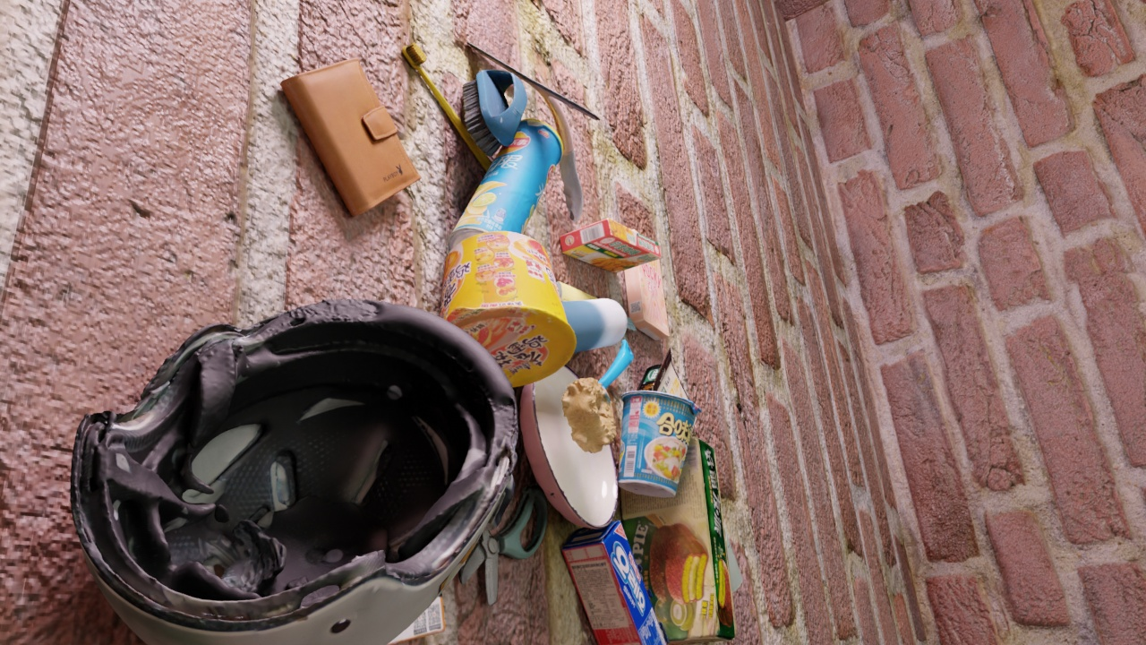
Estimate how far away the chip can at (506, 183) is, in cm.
92.0
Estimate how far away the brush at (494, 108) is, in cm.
94.3
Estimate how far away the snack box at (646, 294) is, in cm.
127.0
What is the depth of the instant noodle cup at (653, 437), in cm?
98.8
